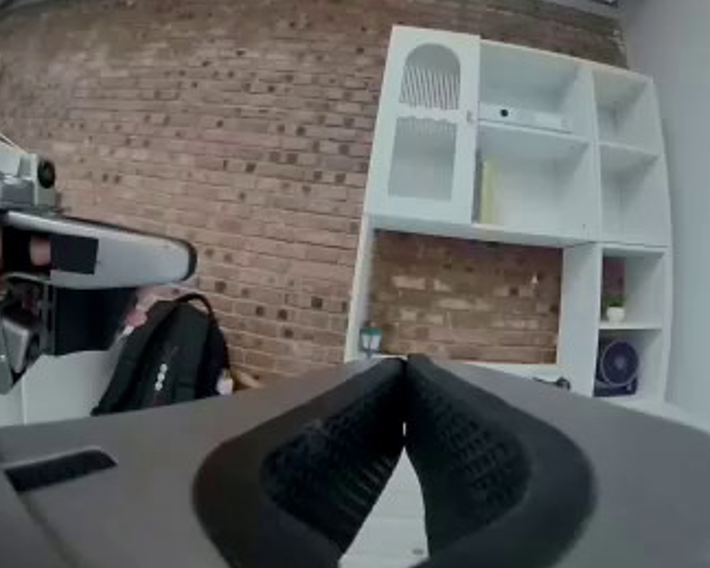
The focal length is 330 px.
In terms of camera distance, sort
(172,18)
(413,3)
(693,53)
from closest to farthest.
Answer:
(693,53) < (413,3) < (172,18)

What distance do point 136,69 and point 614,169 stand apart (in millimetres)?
2312

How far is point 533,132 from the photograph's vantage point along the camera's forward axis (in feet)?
2.884

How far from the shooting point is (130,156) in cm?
135.0

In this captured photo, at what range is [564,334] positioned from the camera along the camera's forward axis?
107.1 centimetres

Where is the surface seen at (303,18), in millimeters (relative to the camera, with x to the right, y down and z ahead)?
(-293, -1239, 1261)

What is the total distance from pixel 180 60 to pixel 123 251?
1734 mm

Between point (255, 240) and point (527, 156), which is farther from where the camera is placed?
point (255, 240)

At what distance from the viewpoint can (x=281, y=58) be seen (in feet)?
4.174

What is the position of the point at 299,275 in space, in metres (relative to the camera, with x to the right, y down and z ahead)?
(-0.215, -0.030, 1.299)

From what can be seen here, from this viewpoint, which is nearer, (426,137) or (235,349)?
(426,137)

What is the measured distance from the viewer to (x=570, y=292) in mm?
1043

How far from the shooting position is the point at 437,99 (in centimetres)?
90.4

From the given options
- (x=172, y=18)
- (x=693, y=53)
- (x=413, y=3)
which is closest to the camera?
(x=693, y=53)

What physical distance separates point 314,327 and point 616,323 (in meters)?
1.056

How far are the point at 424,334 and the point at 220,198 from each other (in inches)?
38.30

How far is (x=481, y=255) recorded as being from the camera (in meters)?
1.226

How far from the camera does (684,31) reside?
642 millimetres

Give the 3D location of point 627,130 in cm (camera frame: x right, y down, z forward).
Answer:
(111.4, -56.7, 97.6)

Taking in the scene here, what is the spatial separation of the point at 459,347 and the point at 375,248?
0.490 meters

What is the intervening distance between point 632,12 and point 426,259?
1.590 m

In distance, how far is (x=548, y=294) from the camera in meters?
1.208
